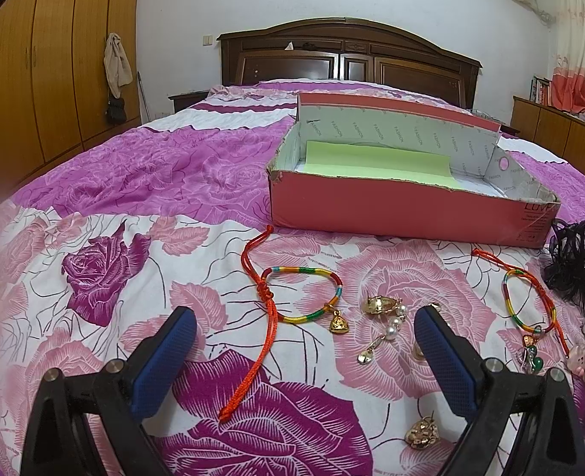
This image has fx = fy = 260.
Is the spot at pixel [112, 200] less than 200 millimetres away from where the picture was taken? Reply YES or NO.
NO.
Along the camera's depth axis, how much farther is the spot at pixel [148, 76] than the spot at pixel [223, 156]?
1437 millimetres.
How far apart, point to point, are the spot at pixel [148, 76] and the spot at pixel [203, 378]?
2547 millimetres.
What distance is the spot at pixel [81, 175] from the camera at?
294 millimetres.
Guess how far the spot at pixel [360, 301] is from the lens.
142 millimetres.
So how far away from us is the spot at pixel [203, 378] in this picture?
101 millimetres.
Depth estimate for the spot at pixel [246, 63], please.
1593 millimetres.
